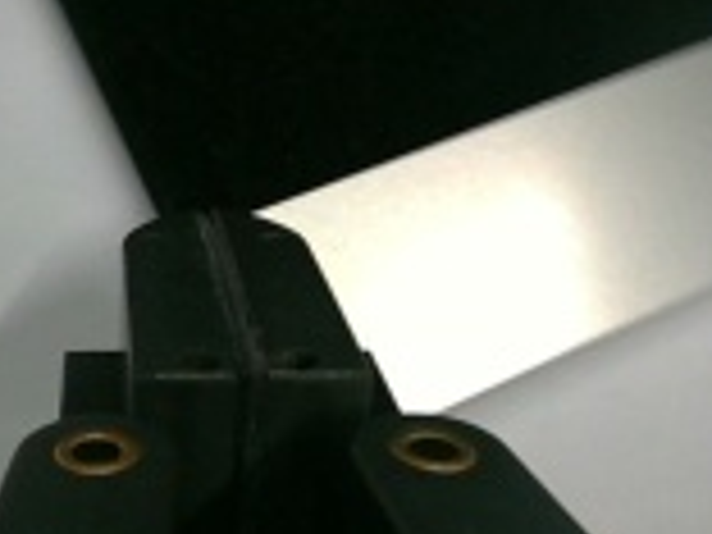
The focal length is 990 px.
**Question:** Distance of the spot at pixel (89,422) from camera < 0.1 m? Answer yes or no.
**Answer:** Yes.

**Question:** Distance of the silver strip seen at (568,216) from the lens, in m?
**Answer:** Close to 0.132 m.

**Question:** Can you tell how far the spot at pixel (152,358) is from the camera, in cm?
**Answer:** Around 8.0 cm.

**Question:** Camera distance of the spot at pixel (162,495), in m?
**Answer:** Estimated at 0.069 m.

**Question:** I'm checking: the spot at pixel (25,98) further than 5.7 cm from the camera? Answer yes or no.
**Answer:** Yes.

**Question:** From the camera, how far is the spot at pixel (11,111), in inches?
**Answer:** 4.3 in.

